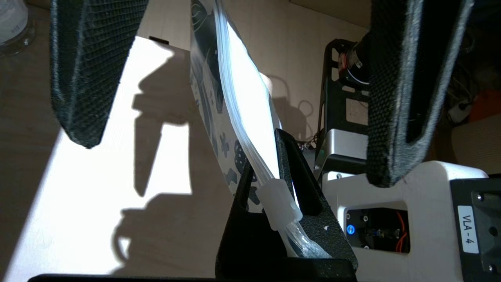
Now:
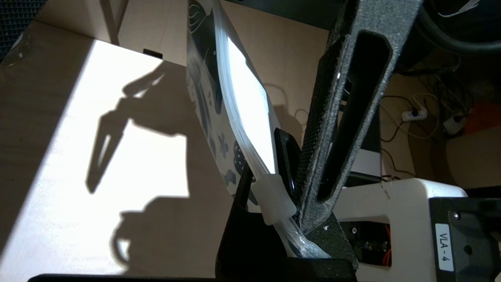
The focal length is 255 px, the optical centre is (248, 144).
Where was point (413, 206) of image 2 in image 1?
[433, 189]
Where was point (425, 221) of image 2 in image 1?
[446, 203]
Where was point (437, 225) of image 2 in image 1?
[459, 207]
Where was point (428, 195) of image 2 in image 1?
[448, 177]
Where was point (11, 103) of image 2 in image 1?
[19, 92]
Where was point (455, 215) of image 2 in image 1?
[478, 197]
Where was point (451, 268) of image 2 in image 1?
[475, 251]
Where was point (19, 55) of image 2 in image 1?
[24, 42]
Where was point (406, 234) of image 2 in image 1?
[426, 217]
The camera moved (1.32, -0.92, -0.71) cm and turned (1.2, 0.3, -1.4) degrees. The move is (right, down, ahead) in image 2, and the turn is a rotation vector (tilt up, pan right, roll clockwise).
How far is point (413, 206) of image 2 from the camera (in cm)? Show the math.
In image 1: (433, 189)
Lens distortion: small
Without the rotation = (433, 189) rotated by (-1.2, -0.3, 1.4) degrees = (431, 199)
Disparity in x = 431 − 413 = 18 px
Pixels from centre = 431 − 248 = 183 px
Depth = (focal length × move right − pixels from centre × move ahead) / disparity = (255 × 1.32 − 183 × (-0.71)) / 18 = (336.6 − (-129.93)) / 18 = 466.53 / 18 = 25.9 cm
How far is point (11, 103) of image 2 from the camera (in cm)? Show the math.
In image 1: (19, 92)
Lens distortion: small
Without the rotation = (19, 92) rotated by (-1.2, -0.3, 1.4) degrees = (19, 92)
Disparity in y = 92 − 103 = -11 px
Pixels from centre = 92 − 144 = -52 px
Depth = (focal length × move down − pixels from centre × move ahead) / disparity = (255 × (-0.92) − (-52) × (-0.71)) / (-11) = (-234.6 − 36.92) / (-11) = -271.52 / (-11) = 24.7 cm
